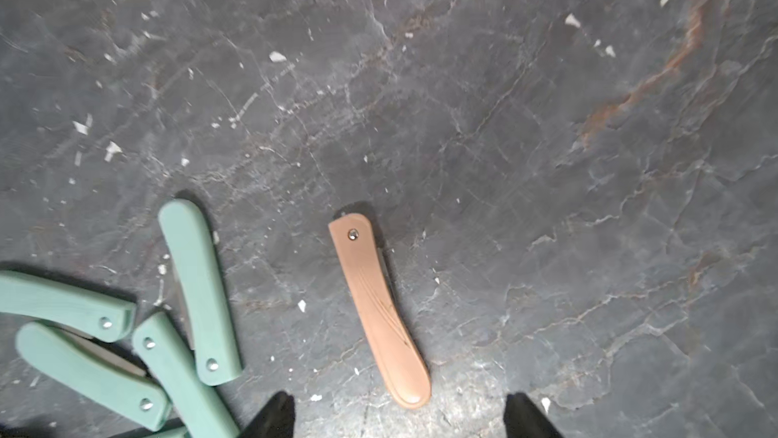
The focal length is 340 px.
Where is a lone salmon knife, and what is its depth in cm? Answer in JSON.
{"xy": [378, 309], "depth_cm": 17.4}
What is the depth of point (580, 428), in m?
0.17
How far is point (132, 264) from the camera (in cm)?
19.6
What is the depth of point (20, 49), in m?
0.20
